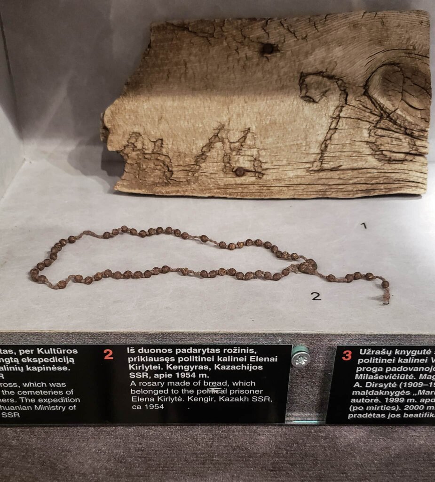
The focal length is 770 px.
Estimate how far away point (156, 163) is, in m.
0.860
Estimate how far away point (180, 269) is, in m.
0.751
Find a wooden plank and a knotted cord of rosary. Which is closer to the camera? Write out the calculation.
Wooden plank: pixel (277, 107), depth ≈ 84.0 cm
Knotted cord of rosary: pixel (186, 272), depth ≈ 74.6 cm
Depths: 74.6 < 84.0
Answer: knotted cord of rosary
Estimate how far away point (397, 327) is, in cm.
68.0
